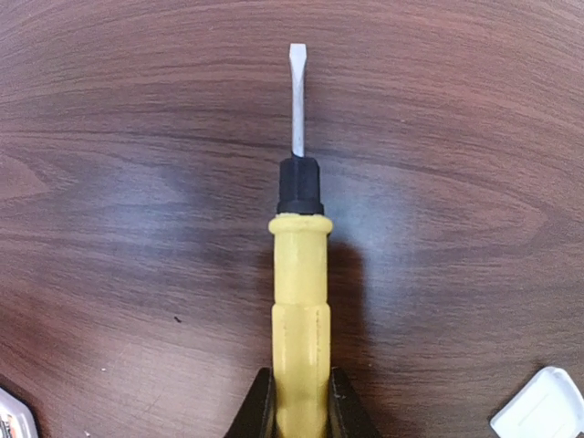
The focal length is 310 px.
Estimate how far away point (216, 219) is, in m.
0.108
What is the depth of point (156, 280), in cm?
10.7
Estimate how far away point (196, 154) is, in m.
0.113
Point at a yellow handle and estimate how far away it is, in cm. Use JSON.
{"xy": [301, 312], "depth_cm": 7.8}
